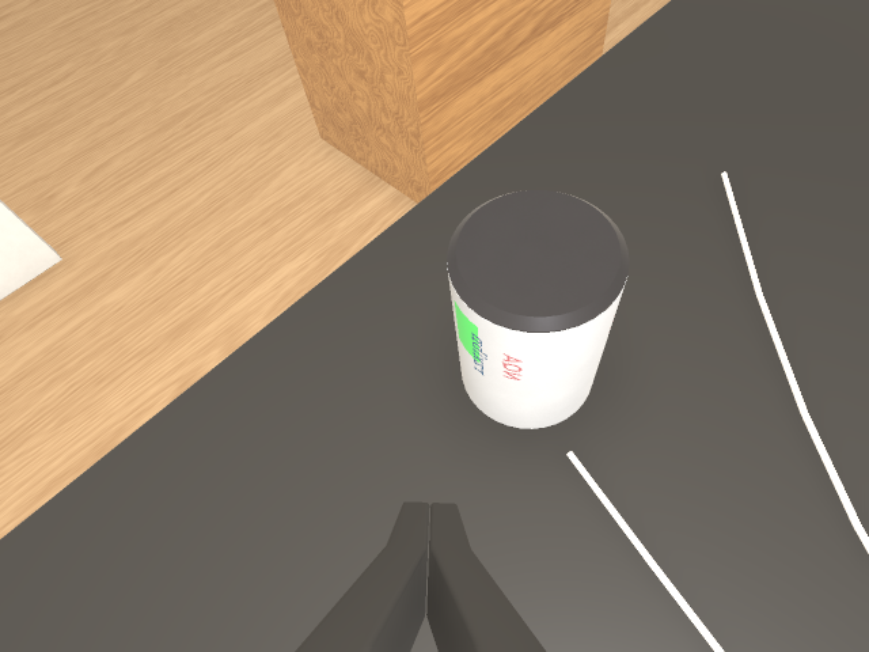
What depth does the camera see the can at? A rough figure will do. about 21 centimetres
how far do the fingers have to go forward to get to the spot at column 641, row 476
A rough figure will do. about 16 centimetres
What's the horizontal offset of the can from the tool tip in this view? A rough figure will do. right: 4 centimetres
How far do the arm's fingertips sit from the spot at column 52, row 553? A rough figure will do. about 28 centimetres
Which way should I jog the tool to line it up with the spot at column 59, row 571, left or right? left
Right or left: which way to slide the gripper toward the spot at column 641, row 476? right
